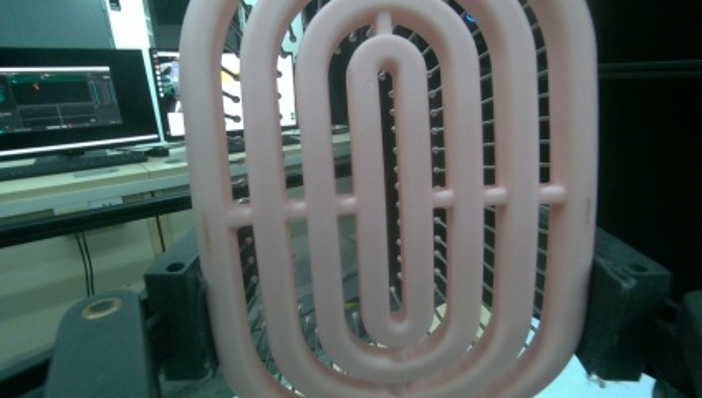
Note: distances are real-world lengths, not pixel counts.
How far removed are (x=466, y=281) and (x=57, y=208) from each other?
126.2cm

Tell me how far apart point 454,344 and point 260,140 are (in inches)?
2.10

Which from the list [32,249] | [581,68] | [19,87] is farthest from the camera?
[19,87]

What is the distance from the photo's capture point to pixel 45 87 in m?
1.24

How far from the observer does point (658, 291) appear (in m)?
0.06

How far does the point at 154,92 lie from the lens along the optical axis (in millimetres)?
1418

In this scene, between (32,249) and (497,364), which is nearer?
(497,364)

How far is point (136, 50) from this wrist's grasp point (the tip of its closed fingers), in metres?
1.60

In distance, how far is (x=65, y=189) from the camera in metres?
1.02

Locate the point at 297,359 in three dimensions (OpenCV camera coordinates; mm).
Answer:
(-11, 31, 70)

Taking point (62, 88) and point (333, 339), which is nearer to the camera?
point (333, 339)

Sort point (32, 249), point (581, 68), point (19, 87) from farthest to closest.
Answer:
point (19, 87) > point (32, 249) > point (581, 68)

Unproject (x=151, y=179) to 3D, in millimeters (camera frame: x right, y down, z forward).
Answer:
(-636, -62, 1137)

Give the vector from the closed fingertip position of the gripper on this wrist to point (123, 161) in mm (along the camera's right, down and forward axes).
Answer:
(-827, -143, 1166)

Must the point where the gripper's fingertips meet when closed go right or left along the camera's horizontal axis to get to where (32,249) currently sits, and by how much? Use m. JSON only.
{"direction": "left", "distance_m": 0.925}

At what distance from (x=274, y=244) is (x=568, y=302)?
59 mm

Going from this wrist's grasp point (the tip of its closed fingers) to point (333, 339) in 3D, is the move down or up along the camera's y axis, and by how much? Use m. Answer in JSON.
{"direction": "down", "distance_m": 0.019}

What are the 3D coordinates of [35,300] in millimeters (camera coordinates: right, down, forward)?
(-934, 300, 1054)

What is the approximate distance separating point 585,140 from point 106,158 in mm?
1551

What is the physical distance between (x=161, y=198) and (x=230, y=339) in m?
0.92

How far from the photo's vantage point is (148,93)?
4.634 feet

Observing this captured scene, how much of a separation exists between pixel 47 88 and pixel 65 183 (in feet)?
1.48

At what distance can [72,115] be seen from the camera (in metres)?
1.30

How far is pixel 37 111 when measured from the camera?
124.4cm

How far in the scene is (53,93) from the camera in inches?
49.46

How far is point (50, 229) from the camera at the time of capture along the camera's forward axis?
74.5 centimetres
